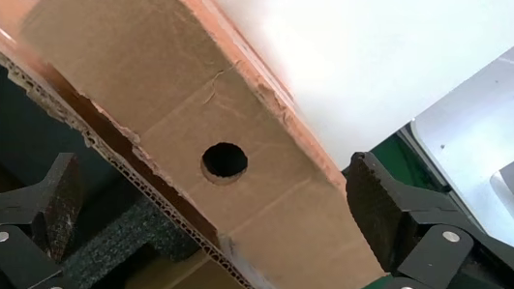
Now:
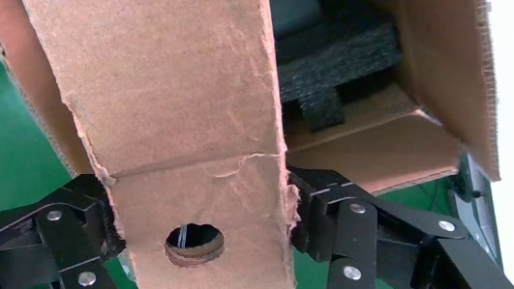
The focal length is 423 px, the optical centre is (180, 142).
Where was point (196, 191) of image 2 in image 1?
moved
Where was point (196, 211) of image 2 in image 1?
moved
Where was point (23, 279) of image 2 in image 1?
on the gripper
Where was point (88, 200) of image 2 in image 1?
on the gripper
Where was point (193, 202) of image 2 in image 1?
moved
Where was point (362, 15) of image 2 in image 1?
hidden
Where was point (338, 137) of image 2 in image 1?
out of view
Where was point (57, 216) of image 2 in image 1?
on the gripper
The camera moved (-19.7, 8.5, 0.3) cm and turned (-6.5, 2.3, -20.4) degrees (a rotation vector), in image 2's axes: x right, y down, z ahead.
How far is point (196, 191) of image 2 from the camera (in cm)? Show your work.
Match in image 1: it moved, so can't triangulate
Depth ≈ 12.5 cm
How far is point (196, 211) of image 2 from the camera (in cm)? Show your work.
Match in image 1: it moved, so can't triangulate
Depth ≈ 12.8 cm
